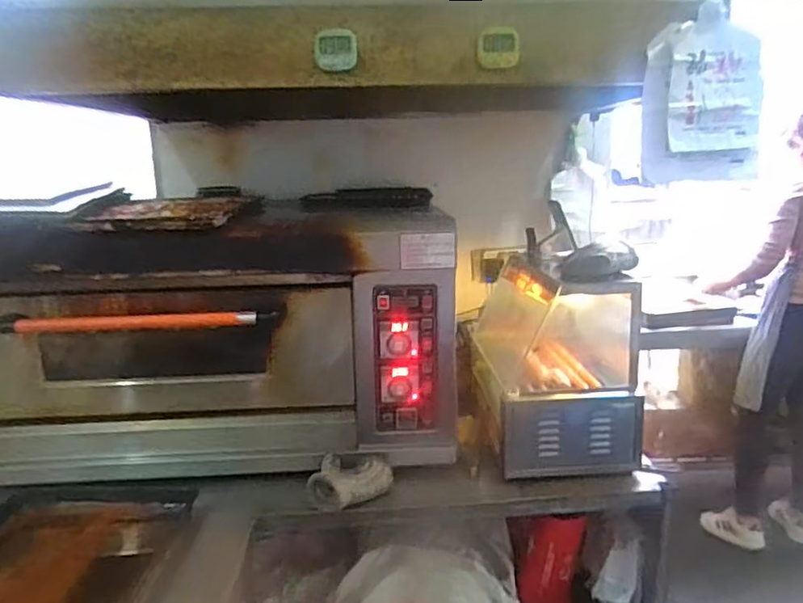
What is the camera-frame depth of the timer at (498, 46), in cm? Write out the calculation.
Edges: (476, 48), (519, 48)
True size across the line of sight ~ 8.4 cm
Apparent size = 519 - 476 = 43 px
Focal length ~ 600 px
Distance from the camera = focal length * true size / apparent size = 600 * 8.4 / 43 = 117.2 cm
